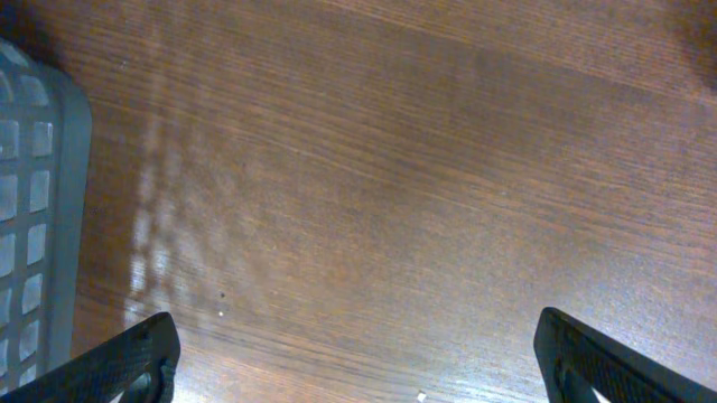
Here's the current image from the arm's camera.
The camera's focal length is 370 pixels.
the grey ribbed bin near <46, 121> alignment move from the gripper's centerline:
left 19.6 cm, up 1.9 cm
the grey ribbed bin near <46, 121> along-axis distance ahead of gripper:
15.3 cm
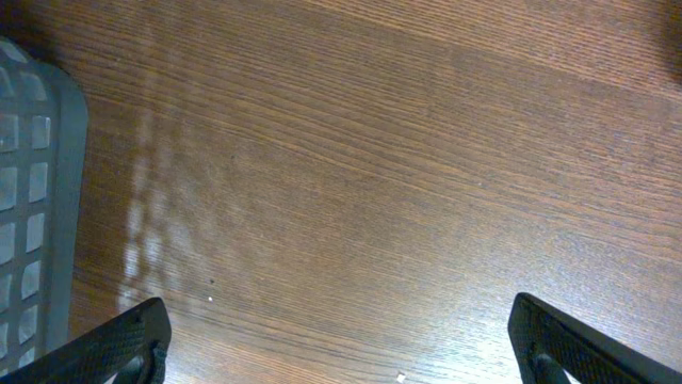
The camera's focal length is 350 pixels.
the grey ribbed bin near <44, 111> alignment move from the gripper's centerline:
left 19.6 cm, up 2.1 cm
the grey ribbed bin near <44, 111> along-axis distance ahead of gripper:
15.5 cm
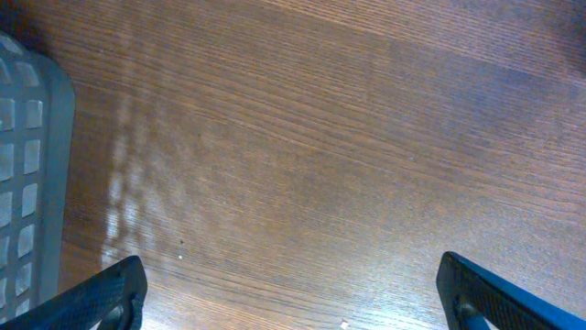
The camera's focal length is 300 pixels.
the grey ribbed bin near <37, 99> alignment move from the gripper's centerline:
left 19.6 cm, up 1.9 cm
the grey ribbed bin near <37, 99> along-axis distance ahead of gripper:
15.4 cm
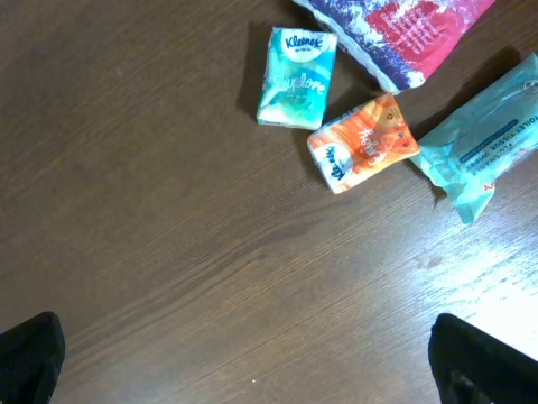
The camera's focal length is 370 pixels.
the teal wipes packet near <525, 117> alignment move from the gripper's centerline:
right 21.1 cm, up 1.6 cm
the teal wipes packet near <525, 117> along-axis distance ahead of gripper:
20.0 cm
